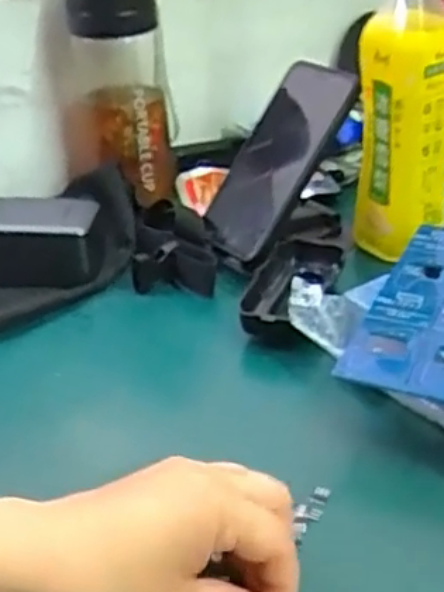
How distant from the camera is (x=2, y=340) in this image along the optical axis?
571 mm

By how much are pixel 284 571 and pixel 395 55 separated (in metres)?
0.356

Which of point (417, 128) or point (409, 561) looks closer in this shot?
point (409, 561)

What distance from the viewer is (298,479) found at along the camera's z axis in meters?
0.479

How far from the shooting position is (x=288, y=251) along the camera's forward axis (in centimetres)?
61.2

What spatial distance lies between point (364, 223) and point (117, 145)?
21.3 centimetres

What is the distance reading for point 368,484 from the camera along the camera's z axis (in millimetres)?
447

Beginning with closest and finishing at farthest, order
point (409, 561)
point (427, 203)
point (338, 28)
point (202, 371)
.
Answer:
point (409, 561)
point (202, 371)
point (427, 203)
point (338, 28)

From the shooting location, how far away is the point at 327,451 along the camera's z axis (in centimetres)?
47.8

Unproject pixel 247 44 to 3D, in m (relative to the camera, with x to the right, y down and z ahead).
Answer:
(0.025, -0.242, 0.797)

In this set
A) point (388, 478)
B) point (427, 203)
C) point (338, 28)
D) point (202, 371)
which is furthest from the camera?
point (338, 28)

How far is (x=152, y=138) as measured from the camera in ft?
2.259

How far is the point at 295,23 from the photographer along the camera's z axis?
0.792m

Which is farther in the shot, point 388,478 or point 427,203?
point 427,203

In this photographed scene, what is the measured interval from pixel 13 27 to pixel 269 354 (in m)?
0.338

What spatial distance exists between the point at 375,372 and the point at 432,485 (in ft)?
0.223

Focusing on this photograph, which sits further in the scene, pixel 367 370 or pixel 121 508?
pixel 367 370

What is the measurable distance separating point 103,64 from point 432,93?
0.271m

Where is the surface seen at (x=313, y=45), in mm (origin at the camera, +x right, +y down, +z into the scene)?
(92, -249, 819)

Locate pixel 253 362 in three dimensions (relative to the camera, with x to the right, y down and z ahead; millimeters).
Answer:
(21, 44, 535)

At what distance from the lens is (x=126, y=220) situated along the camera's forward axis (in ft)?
2.225

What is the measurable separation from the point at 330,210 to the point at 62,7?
0.265 m

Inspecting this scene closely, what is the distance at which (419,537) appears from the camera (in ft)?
1.343
